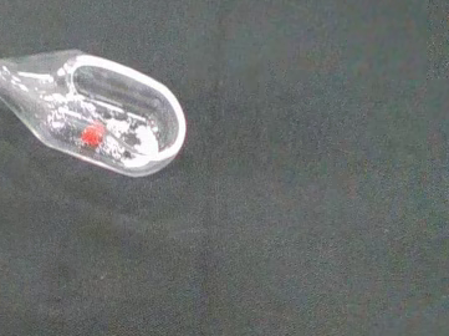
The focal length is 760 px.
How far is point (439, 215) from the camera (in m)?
0.30
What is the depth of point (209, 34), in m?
0.32
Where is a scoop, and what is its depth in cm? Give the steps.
Location: (72, 120)
Opposite edges: (30, 129), (60, 52)
Apparent span = √((60 - 30)² + (129 - 52)²) = 83 px
Physical span ≈ 3.1 cm
Depth = focal length × physical span / apparent span = 760 × 3.1 / 83 = 28.4 cm
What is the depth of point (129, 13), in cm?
32.4
